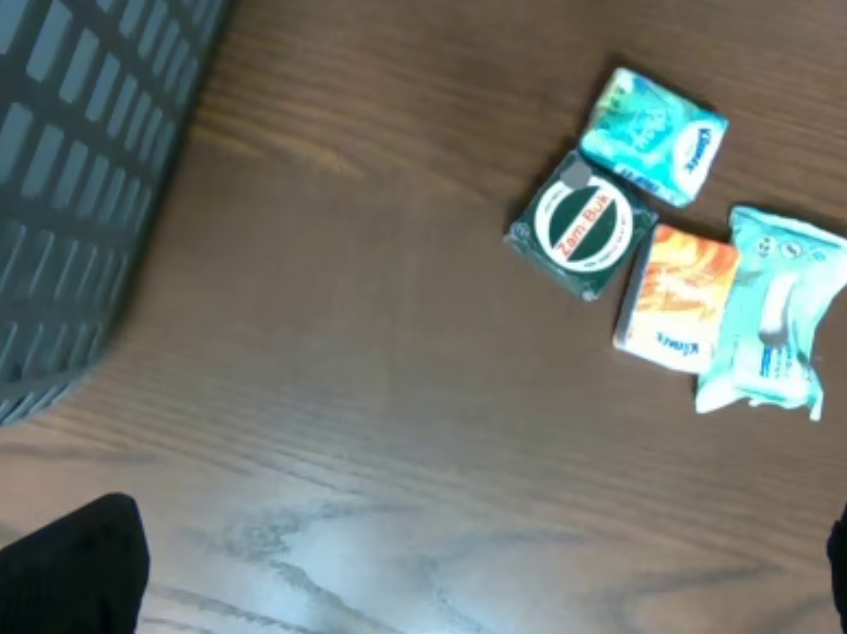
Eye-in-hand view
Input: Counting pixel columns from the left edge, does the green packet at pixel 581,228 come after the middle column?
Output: yes
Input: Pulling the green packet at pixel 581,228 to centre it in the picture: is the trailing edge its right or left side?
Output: right
